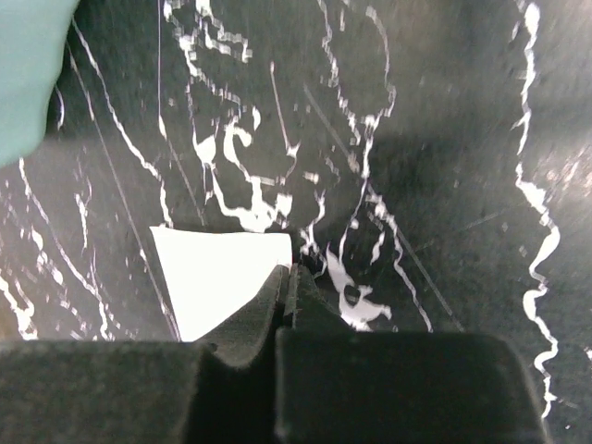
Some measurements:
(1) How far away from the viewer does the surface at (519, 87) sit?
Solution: 3.9 inches.
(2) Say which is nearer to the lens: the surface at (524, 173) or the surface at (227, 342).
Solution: The surface at (227, 342).
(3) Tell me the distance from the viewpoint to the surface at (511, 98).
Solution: 4.0 inches.
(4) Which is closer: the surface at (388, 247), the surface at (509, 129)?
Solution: The surface at (509, 129).
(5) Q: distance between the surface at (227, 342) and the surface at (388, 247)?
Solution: 2.9 inches.
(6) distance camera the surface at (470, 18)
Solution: 3.8 inches.
